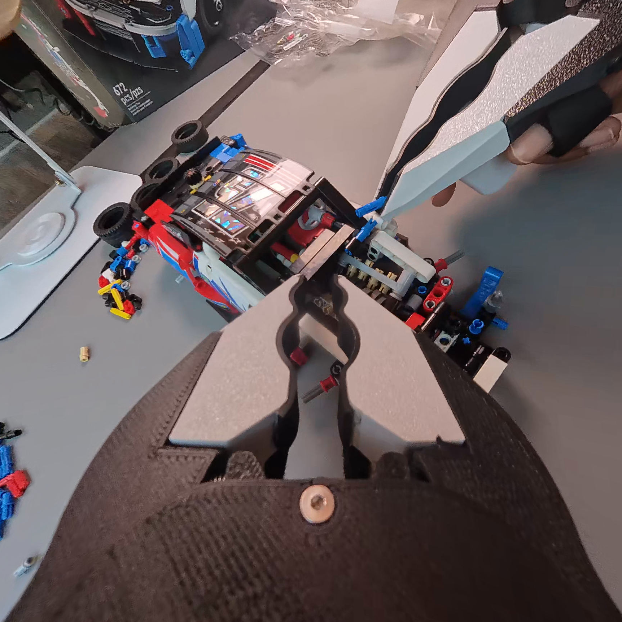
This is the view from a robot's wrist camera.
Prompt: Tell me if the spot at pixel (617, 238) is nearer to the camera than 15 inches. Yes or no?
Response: yes

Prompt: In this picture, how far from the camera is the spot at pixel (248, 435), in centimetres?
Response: 6.6

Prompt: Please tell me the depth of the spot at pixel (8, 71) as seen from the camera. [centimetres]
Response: 110.3

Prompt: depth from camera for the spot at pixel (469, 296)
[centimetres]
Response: 17.7

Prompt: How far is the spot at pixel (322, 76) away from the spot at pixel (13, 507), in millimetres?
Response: 487

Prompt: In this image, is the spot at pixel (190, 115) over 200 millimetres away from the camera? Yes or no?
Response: yes

